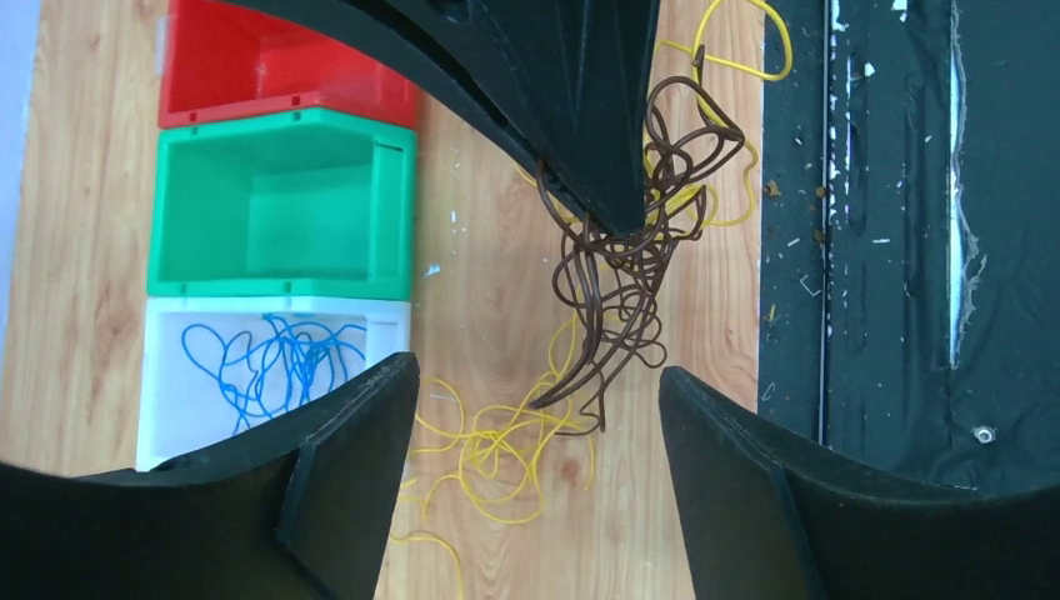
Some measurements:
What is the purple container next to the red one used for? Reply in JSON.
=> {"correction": "The container next to the red one is green, not purple, and it looks empty, so its use isn't shown."}
Sanity check: how long is the green plastic bin at column 200, row 213 really?
=> 0.19 m
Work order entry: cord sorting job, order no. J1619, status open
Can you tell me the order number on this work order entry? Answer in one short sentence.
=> The order number is J1619.
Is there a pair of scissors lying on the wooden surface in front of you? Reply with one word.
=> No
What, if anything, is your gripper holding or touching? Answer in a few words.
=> A tangle of brown cord
